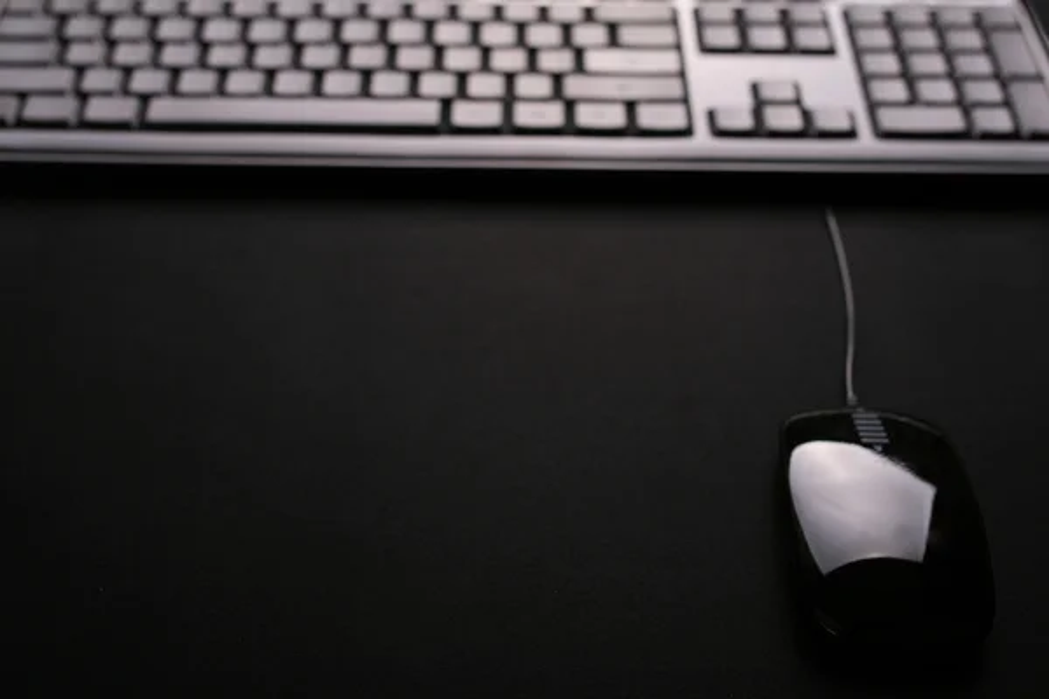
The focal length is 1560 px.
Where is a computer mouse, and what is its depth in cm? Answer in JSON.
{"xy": [885, 535], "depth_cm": 49.4}
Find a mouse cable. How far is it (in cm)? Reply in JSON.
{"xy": [847, 306], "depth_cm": 57.4}
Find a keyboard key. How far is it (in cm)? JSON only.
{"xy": [296, 116], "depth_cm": 58.9}
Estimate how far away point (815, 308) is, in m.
0.575
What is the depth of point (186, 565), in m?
0.511
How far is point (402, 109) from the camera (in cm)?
59.0
